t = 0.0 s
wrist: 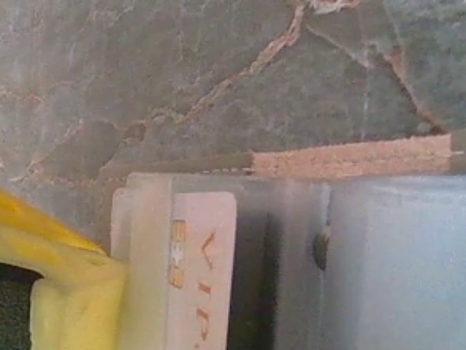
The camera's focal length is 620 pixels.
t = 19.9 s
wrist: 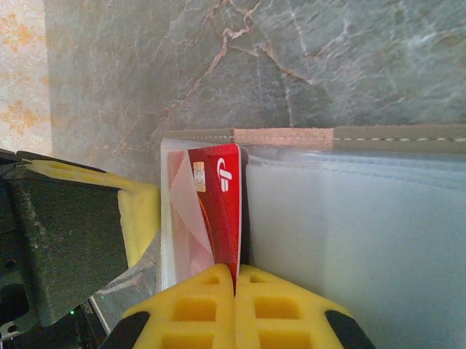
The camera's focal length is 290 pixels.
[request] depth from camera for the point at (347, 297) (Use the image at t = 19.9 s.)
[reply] It's 71 mm away.
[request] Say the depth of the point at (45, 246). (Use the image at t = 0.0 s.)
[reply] Depth: 109 mm.
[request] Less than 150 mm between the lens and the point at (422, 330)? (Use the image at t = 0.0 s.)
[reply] Yes
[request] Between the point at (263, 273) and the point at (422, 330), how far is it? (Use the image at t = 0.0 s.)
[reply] Somewhere around 30 mm.
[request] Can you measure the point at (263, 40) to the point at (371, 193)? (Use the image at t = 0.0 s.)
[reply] 40 mm
